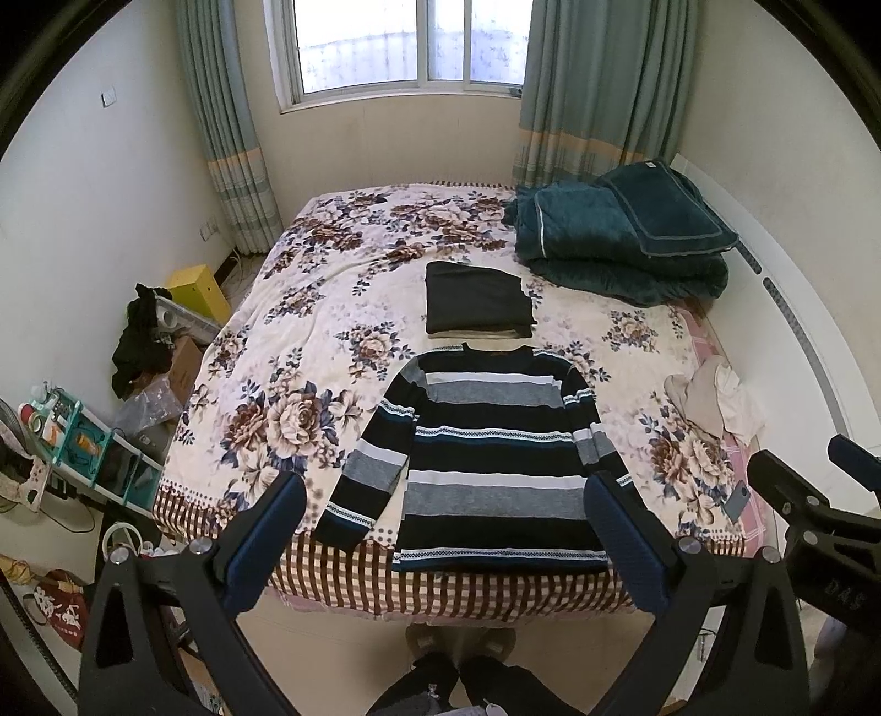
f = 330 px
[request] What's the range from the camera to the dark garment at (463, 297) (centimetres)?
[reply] 94.8cm
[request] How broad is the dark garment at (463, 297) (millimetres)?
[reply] 310mm
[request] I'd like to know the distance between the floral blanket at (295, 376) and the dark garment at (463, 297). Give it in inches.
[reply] 20.8in
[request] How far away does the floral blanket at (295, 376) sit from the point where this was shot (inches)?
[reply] 34.3in
